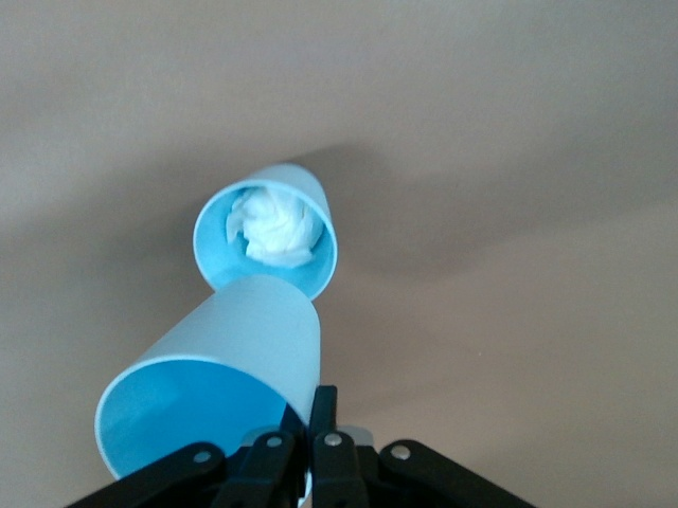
Prompt: For this image, is the camera closer to the spot at pixel (408,105) or not, when compared with the spot at pixel (425,479)? Format: JSON
Response: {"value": false}

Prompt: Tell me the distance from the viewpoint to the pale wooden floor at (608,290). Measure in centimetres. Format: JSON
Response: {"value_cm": null}

Prompt: Point to the held cup, then give the depth in centimetres. Format: JSON
Response: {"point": [217, 397], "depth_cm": 19.8}

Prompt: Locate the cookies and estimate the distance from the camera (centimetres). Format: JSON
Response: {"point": null, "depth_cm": null}

Prompt: Could you estimate how far the spot at pixel (228,340) is from the camera (centimetres)? Format: JSON
Response: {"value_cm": 14.0}

